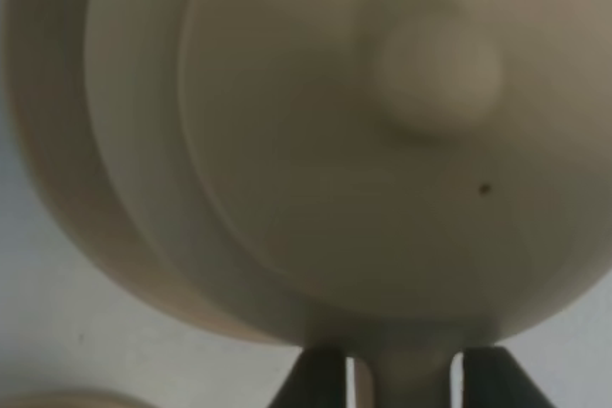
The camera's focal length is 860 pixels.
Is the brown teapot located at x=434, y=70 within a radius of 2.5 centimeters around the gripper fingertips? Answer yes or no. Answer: no
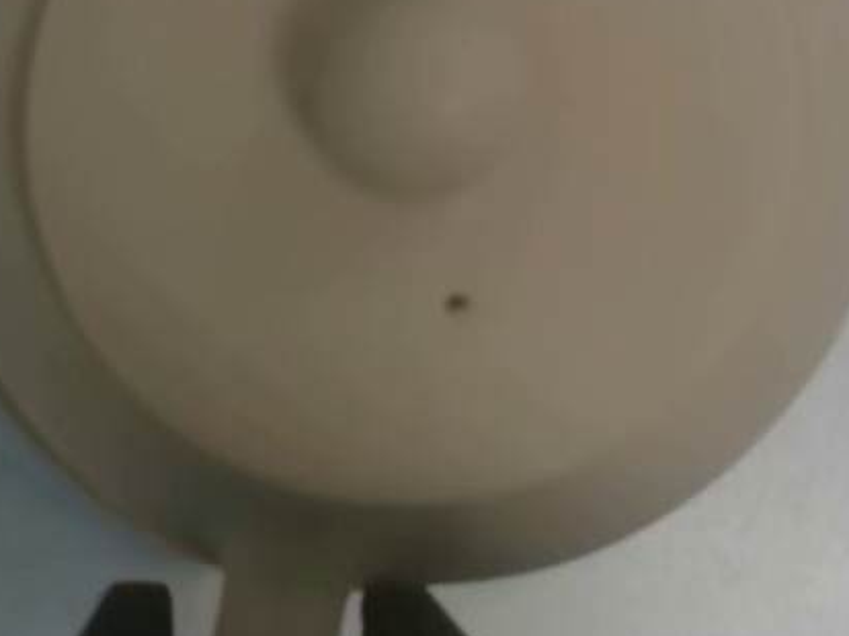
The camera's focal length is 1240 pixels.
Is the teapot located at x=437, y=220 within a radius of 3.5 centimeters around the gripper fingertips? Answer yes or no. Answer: no
